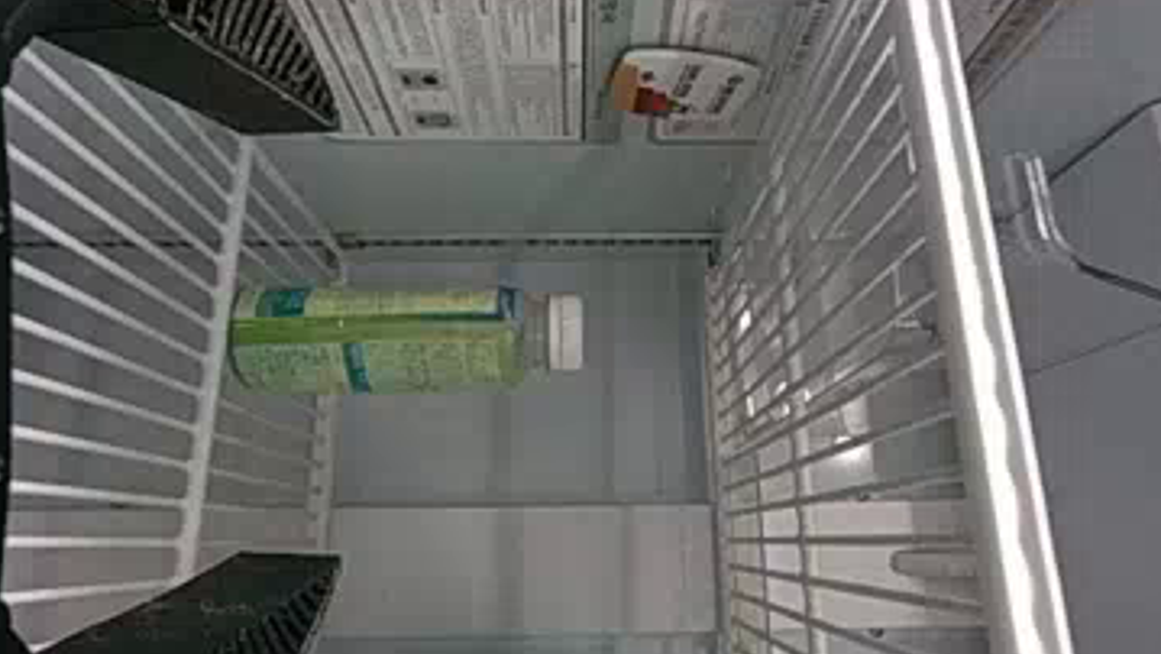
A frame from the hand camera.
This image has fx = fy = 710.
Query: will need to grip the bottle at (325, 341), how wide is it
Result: Roughly 5.0 cm
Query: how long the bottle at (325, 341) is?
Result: Roughly 17.2 cm
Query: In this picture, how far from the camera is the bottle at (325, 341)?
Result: Roughly 34.7 cm
